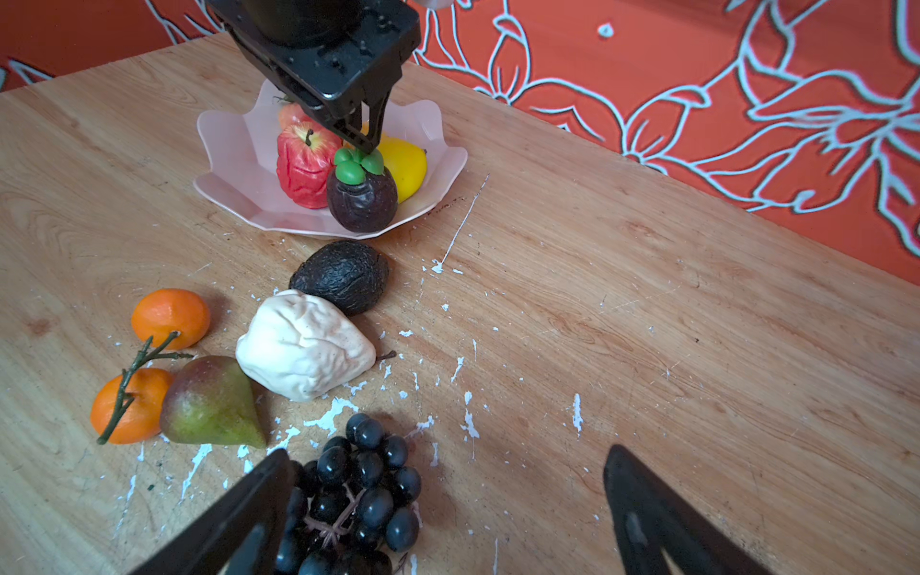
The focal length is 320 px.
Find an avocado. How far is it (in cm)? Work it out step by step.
Position in the image: (344, 277)
Opposite edges: (308, 257), (383, 293)
Span in pixels = sqrt((383 - 308)^2 + (293 - 257)^2) = 83 px
Real span ≈ 6.4 cm
Distance from the camera = focal length * real span / span in pixels = 320 * 6.4 / 83 = 24.7 cm
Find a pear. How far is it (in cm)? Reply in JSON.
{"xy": [210, 404], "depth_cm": 19.1}
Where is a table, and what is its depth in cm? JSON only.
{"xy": [647, 299], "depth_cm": 35.0}
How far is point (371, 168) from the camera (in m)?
0.262
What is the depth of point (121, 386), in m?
0.192
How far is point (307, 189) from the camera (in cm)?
32.3
